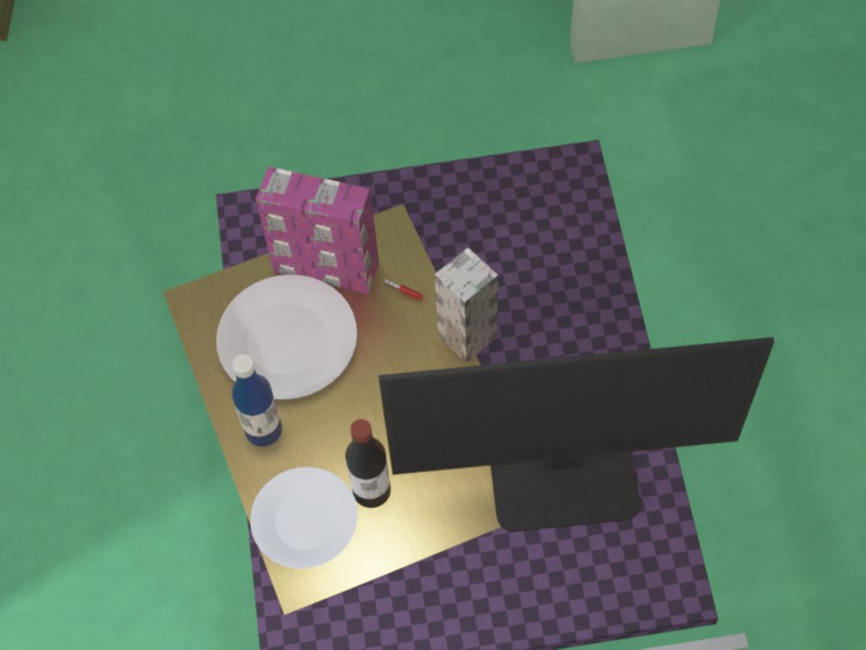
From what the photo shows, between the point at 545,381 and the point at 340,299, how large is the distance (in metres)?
0.56

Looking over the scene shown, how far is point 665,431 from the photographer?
2184 mm

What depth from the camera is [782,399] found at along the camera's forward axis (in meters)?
3.07

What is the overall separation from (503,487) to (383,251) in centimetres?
47.4

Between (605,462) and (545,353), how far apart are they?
21.5 cm

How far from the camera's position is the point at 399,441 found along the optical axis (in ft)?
6.98

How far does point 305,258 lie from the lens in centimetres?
242.5

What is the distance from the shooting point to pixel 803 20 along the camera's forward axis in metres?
3.53

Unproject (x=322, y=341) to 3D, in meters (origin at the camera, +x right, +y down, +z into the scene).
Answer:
(-0.180, 0.027, 2.428)

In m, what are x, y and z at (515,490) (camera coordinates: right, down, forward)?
(0.127, 0.254, 2.289)

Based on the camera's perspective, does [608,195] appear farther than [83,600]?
No

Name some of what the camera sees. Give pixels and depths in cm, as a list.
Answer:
- plate (304, 517): 228.5 cm
- plug (405, 290): 246.1 cm

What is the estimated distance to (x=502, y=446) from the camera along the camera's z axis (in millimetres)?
2179

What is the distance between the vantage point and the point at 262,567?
225.4 centimetres

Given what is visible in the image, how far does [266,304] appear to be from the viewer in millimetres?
2461

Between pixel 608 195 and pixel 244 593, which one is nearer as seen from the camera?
pixel 608 195

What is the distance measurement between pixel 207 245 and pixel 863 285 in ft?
4.67

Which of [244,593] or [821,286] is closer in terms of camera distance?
[244,593]
